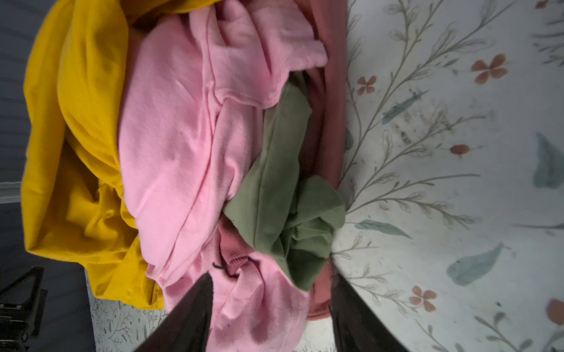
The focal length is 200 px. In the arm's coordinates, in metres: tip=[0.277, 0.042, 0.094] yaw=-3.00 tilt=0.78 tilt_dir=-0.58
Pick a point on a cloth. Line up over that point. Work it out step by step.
Cloth: at (286, 215)
Going straight down, the gripper lands at: (321, 246)
Offset right in the image ≈ -0.008 m
Offset up in the image ≈ 0.025 m
Image right, in the arm's axes = (cos(yaw), sin(yaw)) = (cos(-3.00), sin(-3.00)) = (-0.990, -0.141)
Image up, in the arm's axes = (-sin(yaw), cos(yaw)) = (0.141, -0.990)
Move = offset right × image right + offset up × image up = -0.008 × (-0.990, -0.141) + 0.025 × (0.141, -0.990) = (0.011, -0.024) m
Goal = tip + move = (0.277, 0.042) + (0.011, -0.024) = (0.288, 0.018) m
Distance to move = √(0.011² + (-0.024)²) = 0.026 m
Already lined up (within 0.02 m)? 0.026 ≥ 0.02, so no
